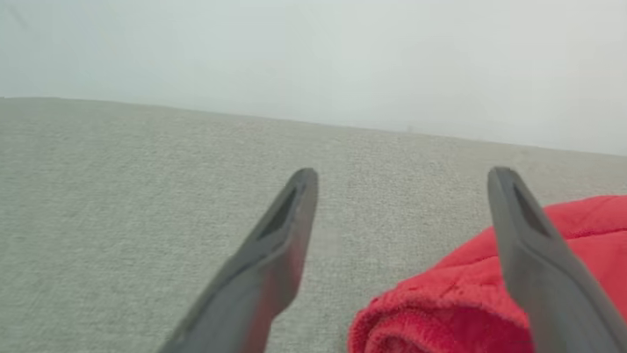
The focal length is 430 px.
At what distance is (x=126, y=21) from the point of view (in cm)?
53.2

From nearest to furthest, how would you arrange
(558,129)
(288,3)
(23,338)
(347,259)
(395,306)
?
(395,306) → (23,338) → (347,259) → (288,3) → (558,129)

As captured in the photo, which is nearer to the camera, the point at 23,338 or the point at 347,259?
the point at 23,338

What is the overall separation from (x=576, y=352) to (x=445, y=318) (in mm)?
127

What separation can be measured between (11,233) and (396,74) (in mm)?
417

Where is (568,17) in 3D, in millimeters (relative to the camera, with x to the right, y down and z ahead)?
(319, -203, 484)

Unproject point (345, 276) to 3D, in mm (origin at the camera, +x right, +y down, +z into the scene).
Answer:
(19, 56, 241)

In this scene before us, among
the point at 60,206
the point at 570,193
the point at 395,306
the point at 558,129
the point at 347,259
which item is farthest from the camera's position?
the point at 558,129

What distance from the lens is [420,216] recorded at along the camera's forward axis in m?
0.288

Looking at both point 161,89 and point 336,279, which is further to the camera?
point 161,89

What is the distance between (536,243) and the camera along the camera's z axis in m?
0.075

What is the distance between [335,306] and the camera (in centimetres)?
22.5

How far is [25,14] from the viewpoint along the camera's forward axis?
536mm

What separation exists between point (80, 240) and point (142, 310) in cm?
6.7

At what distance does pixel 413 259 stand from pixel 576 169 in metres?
0.235

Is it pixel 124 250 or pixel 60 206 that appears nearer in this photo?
pixel 124 250

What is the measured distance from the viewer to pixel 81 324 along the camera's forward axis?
0.217 metres

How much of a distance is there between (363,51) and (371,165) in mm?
236

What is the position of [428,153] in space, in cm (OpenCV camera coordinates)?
(10.4, -2.1, 37.5)

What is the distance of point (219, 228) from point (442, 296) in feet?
0.486

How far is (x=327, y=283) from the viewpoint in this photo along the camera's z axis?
0.776 ft

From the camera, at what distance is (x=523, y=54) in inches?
20.24

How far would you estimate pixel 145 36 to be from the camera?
0.539 meters
